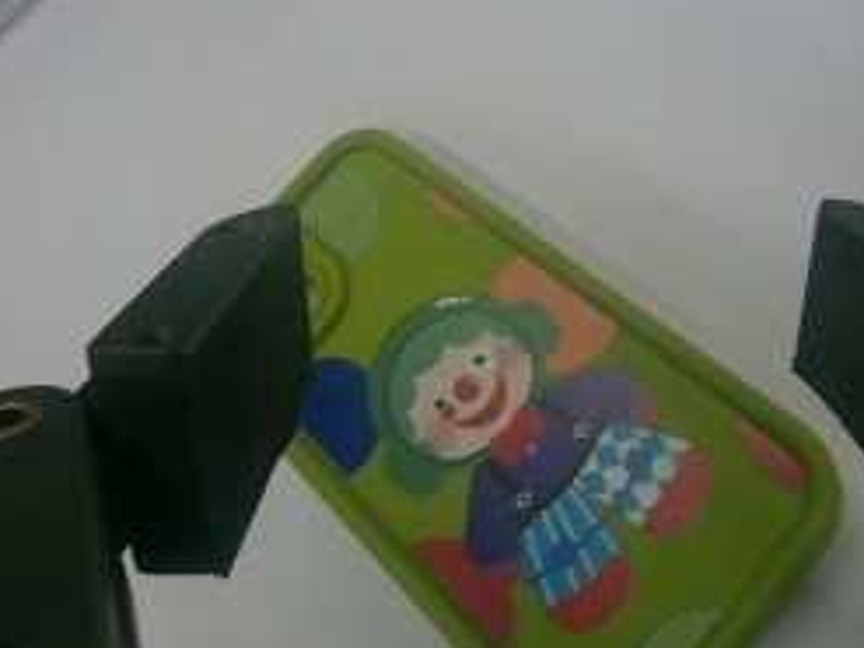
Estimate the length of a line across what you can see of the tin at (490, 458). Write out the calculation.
Real size ≈ 7.5 cm
Edge pixels: (402, 583), (611, 289)
Size in the image = √((611 - 402)² + (583 - 289)²) = 361 px
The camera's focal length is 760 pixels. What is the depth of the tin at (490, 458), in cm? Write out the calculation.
Depth = focal length · real size / size in the image = 760 · 7.5 / 361 = 15.8 cm
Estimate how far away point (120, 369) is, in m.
0.070
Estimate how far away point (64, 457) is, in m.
0.065
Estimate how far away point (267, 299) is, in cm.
8.9
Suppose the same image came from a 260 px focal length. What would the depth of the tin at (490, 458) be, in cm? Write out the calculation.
Depth = focal length · real size / size in the image = 260 · 7.5 / 361 = 5.4 cm
